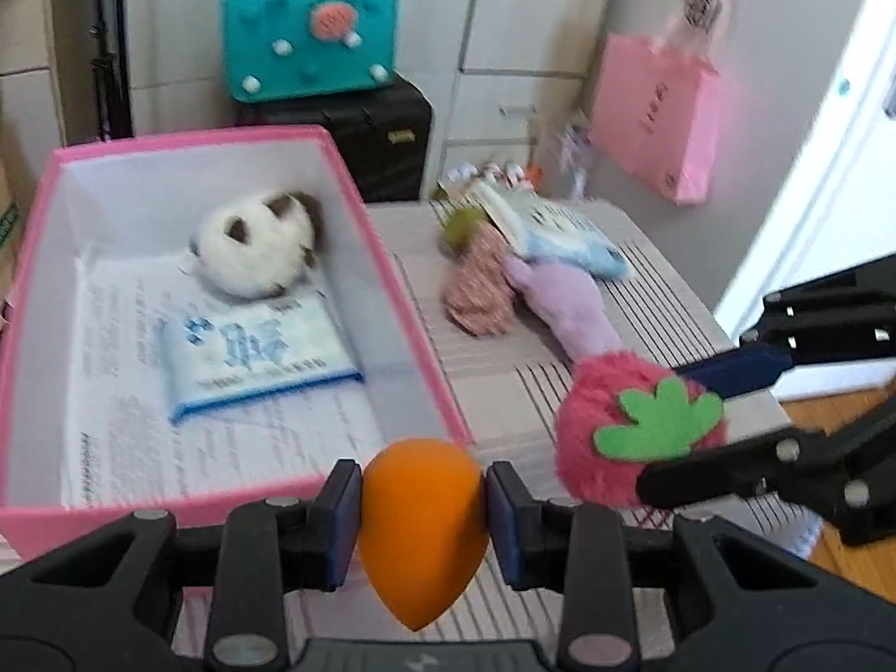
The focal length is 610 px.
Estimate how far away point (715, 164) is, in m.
1.004
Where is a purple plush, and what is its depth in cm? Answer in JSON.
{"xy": [561, 294], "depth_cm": 44.5}
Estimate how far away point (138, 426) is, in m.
0.342
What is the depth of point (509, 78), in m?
1.283
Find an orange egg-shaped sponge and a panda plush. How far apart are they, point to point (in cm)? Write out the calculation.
Orange egg-shaped sponge: pixel (422, 542), depth ≈ 14.3 cm
Panda plush: pixel (255, 246), depth ≈ 39.2 cm
Gap across the image ≈ 15.6 cm
Depth gap = 39.2 - 14.3 = 24.9 cm
Total distance = sqrt(gap across the image^2 + depth gap^2) = sqrt(15.6^2 + 24.9^2) = 29.4 cm
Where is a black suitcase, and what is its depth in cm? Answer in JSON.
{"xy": [381, 129], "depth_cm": 102.2}
